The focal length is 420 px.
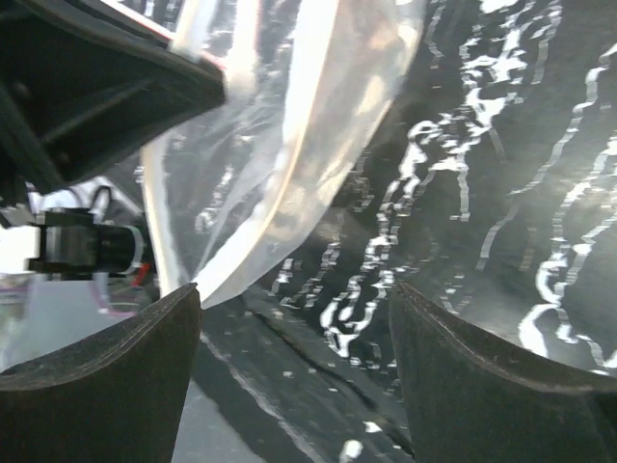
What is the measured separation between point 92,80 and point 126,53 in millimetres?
16

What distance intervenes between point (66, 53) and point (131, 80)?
0.94 inches

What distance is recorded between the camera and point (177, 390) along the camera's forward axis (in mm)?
119

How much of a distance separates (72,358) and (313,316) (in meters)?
0.329

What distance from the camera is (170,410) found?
4.37 inches

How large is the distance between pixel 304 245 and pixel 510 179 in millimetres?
190

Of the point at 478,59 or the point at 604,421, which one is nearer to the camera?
the point at 604,421

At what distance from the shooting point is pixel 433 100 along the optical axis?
0.349 meters

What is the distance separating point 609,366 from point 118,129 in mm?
316

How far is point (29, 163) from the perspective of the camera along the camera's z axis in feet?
0.462

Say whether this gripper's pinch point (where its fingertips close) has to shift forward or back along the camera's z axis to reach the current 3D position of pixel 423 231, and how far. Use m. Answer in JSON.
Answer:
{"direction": "forward", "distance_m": 0.196}

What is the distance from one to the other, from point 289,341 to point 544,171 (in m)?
0.267

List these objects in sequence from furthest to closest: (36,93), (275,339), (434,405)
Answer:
1. (275,339)
2. (36,93)
3. (434,405)

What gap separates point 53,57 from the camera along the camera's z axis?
135 millimetres

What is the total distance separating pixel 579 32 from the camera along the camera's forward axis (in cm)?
29.3

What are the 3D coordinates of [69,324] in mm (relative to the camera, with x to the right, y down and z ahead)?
(-383, 150, 657)

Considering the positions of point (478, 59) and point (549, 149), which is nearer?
point (549, 149)

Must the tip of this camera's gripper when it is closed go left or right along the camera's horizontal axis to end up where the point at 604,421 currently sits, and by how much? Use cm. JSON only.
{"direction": "right", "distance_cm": 4.6}

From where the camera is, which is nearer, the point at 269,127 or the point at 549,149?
the point at 549,149

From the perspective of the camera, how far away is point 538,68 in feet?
1.005

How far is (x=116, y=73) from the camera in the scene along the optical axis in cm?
15.0

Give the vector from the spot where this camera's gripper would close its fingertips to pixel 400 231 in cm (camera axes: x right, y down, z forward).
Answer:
(8.9, -1.9, 20.8)

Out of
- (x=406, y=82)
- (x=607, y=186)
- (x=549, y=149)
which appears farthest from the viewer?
(x=406, y=82)

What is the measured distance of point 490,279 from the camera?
314 mm

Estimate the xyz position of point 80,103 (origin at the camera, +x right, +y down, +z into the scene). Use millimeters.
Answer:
(-82, -46, 148)

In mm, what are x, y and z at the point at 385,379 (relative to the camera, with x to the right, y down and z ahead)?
(65, 126, 354)

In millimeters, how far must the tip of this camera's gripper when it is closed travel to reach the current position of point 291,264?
270
